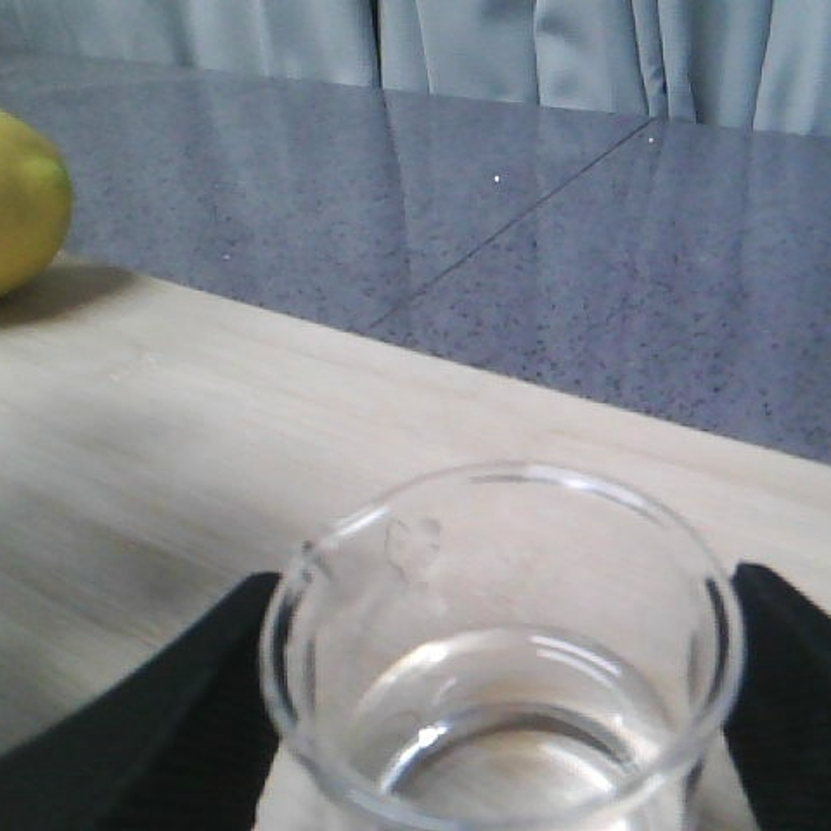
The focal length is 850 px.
Tell me the sideways offset of the lemon @ (11, 172) relative to the end effector. Tell me briefly. 15 centimetres left, approximately.
how much further forward from the fingertips to the lemon @ (11, 172)
Tell me briefly. Around 17 centimetres forward.
